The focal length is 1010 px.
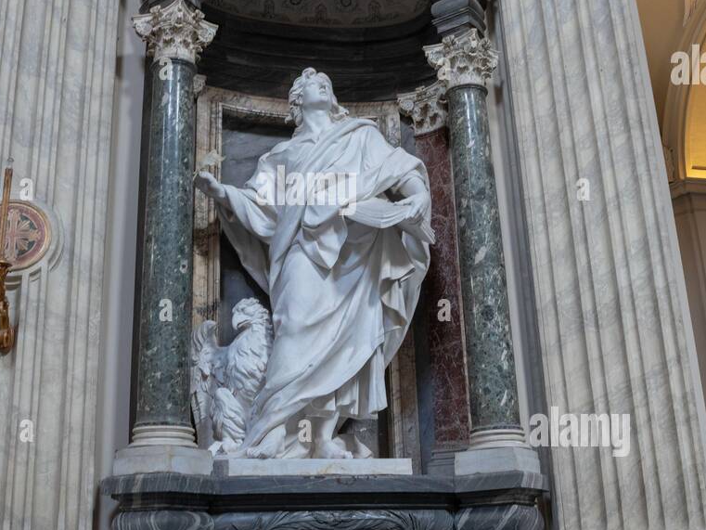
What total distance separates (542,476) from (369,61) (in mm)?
2368

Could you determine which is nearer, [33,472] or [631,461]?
[33,472]

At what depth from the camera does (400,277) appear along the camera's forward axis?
4.50 m

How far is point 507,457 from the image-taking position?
4.15m

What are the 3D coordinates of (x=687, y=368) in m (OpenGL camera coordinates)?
(1.48, -0.45, -4.56)

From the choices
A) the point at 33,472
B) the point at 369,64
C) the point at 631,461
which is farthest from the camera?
the point at 369,64

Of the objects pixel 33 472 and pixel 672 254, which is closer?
pixel 33 472

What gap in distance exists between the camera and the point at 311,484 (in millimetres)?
3878

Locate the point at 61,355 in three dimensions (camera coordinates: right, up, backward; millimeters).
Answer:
(-1149, -355, -3944)

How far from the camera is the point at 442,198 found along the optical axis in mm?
4952

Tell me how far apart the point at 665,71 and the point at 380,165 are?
24.2 ft

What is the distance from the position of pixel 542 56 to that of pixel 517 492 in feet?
7.22

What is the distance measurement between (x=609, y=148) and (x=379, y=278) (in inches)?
51.2

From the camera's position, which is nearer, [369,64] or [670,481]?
[670,481]

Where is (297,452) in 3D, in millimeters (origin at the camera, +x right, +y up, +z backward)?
(-233, -779, -4223)

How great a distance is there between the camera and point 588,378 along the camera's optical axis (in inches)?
179

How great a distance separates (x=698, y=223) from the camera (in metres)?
10.2

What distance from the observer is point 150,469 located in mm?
3781

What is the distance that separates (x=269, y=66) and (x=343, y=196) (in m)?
1.09

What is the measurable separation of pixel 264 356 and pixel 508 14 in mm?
2165

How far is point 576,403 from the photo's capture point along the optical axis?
4541 millimetres

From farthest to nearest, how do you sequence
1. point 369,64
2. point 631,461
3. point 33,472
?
point 369,64
point 631,461
point 33,472

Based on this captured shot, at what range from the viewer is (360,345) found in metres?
4.41
